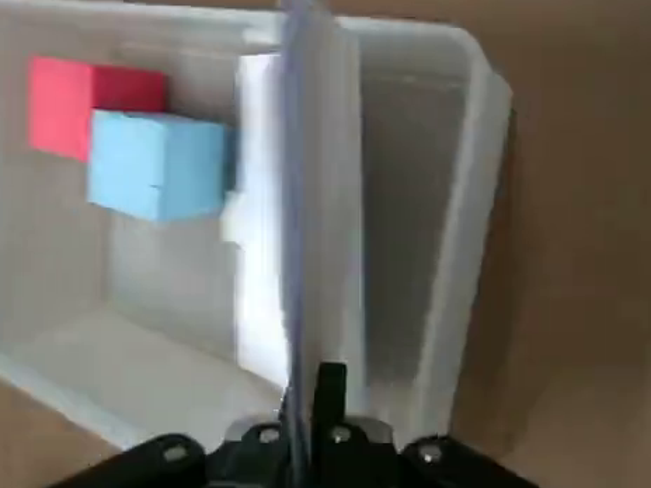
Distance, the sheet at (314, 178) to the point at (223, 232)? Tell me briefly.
About 10.7 inches.
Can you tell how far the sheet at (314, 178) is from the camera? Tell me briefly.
Somewhere near 4.7 inches.
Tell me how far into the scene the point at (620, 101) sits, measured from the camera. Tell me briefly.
Depth: 9.8 inches.
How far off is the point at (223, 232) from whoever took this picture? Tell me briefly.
About 15.1 inches.
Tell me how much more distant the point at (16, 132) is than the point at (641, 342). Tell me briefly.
About 4.2 inches.
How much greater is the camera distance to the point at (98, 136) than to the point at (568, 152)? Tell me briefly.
Something like 3.1 inches.
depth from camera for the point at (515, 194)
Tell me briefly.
I'd estimate 11.0 inches.
